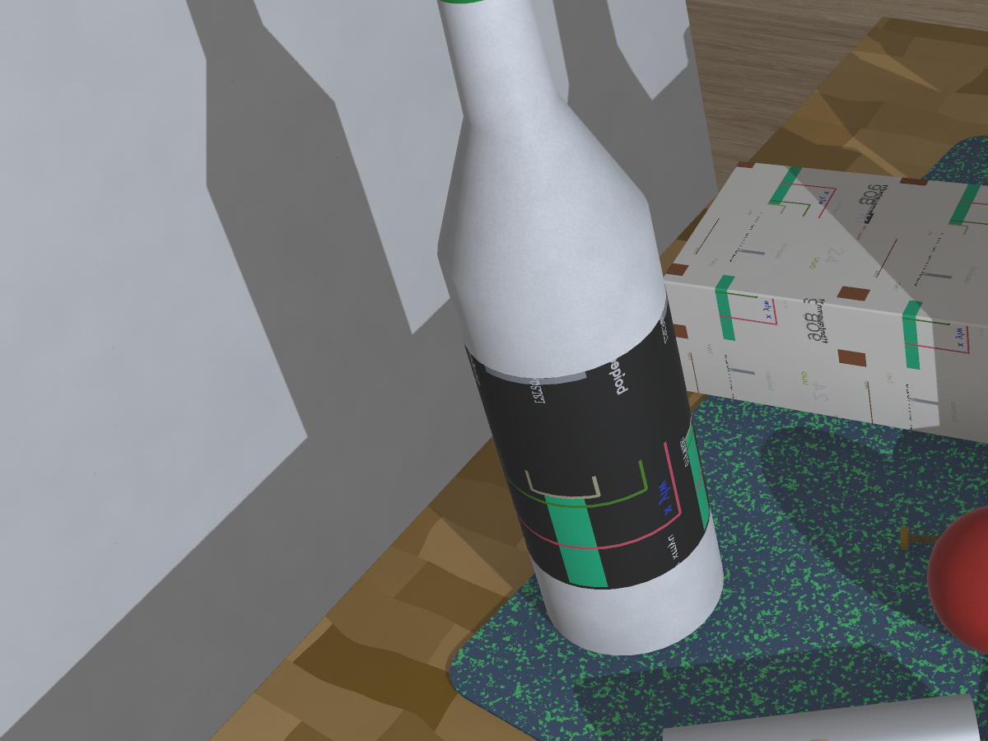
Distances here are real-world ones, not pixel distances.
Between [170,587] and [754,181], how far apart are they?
363 mm

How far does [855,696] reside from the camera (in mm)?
633

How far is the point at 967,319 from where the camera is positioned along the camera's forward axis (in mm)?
679

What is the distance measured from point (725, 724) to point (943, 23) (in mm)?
2266

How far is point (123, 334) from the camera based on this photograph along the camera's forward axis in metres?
0.80

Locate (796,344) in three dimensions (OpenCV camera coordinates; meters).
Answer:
(0.132, -0.011, 0.731)

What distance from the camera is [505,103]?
1.755 feet

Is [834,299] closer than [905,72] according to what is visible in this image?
Yes

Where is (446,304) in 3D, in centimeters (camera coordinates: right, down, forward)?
(-2.8, -3.9, 99.0)

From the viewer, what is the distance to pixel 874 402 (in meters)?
0.73

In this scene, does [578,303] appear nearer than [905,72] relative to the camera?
Yes

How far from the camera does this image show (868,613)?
0.66 metres

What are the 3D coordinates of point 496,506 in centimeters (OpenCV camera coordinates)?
(0.1, 6.2, 75.8)

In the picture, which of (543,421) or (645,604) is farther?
(645,604)

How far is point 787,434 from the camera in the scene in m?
0.75

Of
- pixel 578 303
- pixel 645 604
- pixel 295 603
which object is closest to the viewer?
pixel 578 303

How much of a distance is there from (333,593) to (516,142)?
49.0 cm

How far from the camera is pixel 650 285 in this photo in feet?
1.90

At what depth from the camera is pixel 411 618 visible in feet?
2.35

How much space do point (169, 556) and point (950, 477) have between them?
39.6cm

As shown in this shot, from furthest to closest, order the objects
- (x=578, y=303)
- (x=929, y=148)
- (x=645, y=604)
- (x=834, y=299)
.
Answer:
(x=929, y=148), (x=834, y=299), (x=645, y=604), (x=578, y=303)

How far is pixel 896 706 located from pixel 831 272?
20.6 cm

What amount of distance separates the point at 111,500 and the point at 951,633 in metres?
0.41
